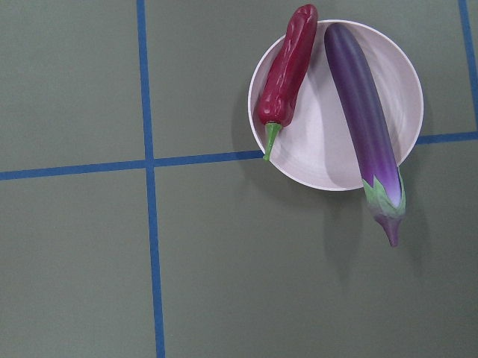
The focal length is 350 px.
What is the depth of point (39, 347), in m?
0.403
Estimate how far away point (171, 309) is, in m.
0.403
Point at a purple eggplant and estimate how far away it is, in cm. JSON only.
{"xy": [352, 77], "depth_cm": 37.9}
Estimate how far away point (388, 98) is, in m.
0.413
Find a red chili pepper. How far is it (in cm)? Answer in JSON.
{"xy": [276, 107], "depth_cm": 37.6}
